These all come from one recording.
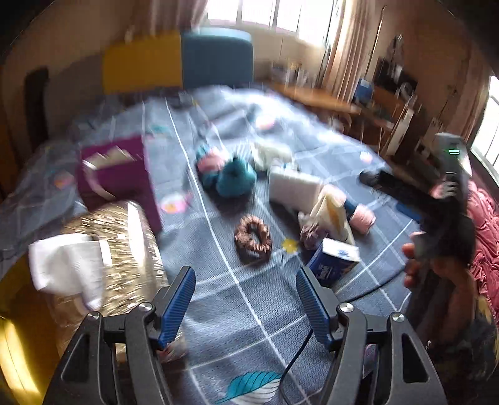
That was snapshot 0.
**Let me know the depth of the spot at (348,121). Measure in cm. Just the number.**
98

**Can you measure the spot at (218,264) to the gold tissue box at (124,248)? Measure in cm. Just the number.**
14

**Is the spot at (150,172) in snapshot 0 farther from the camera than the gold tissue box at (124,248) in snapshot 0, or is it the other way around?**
spot at (150,172) in snapshot 0

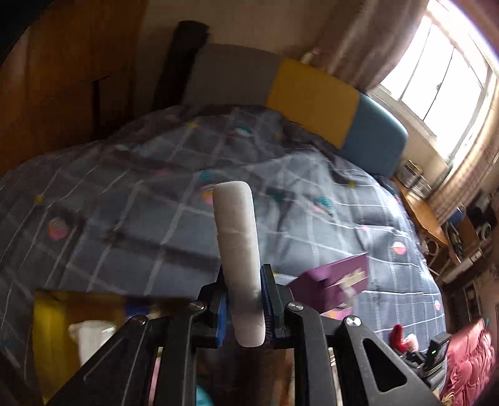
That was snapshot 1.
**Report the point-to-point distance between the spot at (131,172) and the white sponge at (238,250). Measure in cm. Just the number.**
44

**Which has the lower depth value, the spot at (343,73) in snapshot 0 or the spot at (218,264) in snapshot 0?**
spot at (218,264) in snapshot 0

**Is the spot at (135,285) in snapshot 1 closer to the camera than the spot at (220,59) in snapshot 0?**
yes

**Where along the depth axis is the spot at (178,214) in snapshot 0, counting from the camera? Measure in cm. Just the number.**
31

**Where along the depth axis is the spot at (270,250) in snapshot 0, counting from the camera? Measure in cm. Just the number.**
28

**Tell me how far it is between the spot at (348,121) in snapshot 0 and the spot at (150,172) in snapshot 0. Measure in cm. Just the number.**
117

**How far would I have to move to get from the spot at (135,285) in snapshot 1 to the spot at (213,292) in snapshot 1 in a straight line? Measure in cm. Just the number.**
25

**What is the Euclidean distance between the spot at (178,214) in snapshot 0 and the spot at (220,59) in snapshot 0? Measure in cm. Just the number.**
86

